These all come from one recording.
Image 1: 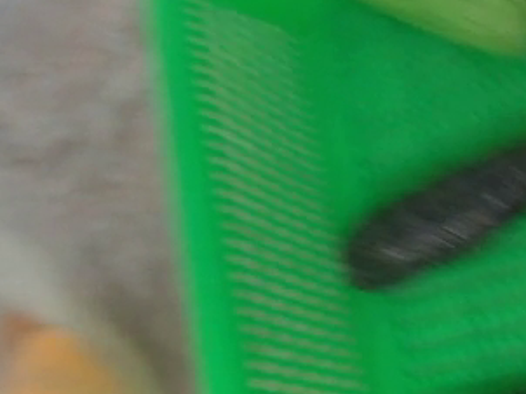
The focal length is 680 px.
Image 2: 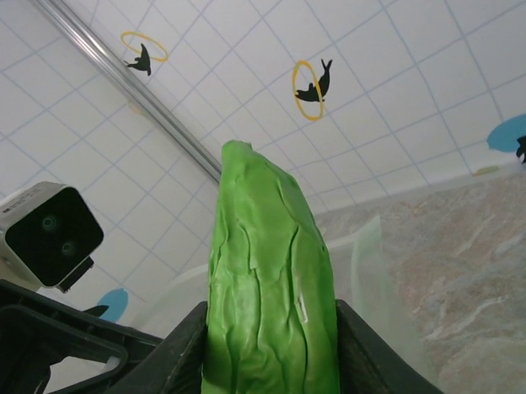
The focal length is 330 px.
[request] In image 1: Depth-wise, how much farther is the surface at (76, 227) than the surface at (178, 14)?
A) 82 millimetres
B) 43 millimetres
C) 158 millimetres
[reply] C
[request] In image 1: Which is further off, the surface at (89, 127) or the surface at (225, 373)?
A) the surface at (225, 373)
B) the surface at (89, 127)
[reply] B
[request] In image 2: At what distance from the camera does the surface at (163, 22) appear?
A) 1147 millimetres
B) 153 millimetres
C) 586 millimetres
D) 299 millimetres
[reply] C
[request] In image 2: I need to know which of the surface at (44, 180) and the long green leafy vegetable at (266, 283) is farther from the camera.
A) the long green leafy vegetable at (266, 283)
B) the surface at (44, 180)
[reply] B
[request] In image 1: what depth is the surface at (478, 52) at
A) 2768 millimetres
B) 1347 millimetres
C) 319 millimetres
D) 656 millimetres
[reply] C
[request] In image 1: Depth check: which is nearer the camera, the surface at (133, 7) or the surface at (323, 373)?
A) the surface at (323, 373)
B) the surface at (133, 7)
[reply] A
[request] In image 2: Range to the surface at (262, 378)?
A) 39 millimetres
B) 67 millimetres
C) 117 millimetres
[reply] B
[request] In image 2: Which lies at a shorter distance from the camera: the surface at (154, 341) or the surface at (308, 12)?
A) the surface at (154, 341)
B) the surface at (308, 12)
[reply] A
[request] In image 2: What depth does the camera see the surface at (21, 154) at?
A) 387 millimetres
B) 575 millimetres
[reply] B
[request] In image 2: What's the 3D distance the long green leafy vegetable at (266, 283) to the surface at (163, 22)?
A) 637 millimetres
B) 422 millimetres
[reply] A
